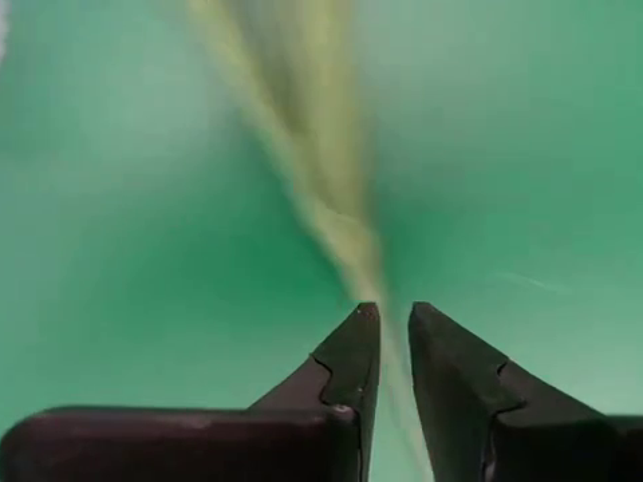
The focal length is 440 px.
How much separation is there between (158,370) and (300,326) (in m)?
0.042

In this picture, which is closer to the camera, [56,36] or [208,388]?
[56,36]

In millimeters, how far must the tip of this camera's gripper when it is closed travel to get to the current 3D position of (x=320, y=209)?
35

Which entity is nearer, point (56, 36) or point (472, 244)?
point (56, 36)

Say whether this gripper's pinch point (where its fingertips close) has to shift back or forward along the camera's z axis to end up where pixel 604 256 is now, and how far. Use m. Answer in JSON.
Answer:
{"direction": "forward", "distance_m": 0.027}

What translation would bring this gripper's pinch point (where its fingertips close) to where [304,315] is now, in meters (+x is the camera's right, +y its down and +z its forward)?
(-0.020, 0.002, 0.018)

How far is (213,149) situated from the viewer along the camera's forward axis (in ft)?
0.380

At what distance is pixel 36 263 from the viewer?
0.379 feet

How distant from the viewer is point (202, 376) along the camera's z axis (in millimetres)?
127

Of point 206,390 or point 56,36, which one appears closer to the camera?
point 56,36

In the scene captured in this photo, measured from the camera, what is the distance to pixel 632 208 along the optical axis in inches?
5.29

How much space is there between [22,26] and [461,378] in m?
0.124

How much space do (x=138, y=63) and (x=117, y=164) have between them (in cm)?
2.6

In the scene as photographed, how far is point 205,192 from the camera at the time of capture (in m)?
0.118

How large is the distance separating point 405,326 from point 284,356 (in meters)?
0.037

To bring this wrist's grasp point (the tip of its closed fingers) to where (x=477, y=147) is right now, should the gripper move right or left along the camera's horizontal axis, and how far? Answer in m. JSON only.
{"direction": "right", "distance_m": 0.031}

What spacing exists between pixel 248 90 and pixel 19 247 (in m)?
0.072

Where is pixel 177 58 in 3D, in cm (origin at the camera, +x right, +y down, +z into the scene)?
(-3.6, -4.6, 11.1)

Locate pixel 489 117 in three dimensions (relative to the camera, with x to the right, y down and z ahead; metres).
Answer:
(0.049, -0.036, 0.123)

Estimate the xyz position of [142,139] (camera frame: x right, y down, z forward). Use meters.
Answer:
(-0.046, -0.026, 0.113)

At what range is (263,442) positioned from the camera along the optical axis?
0.034 meters

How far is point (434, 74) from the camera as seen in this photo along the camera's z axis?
11.9cm

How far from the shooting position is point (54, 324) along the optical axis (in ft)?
0.391

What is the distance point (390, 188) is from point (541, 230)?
51mm

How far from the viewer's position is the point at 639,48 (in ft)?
0.412
